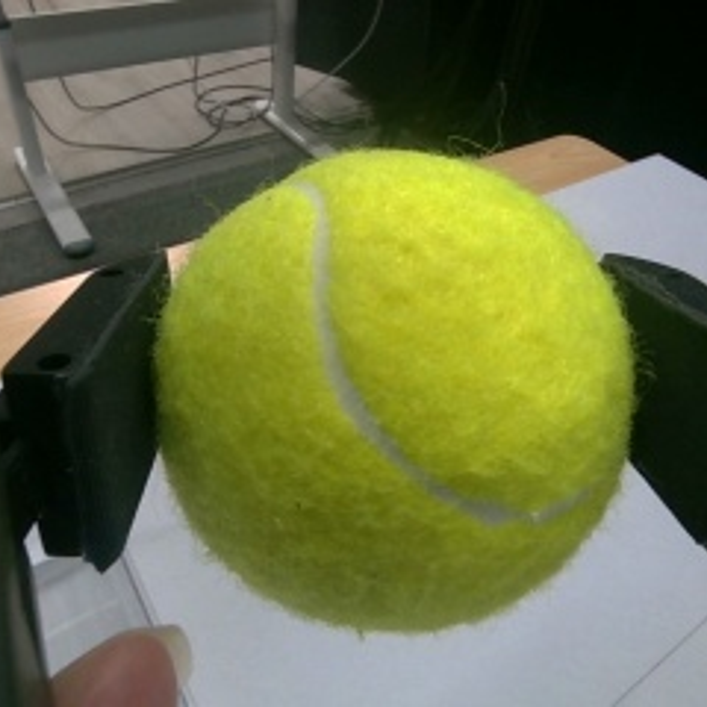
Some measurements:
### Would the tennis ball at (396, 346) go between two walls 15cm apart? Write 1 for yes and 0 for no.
1

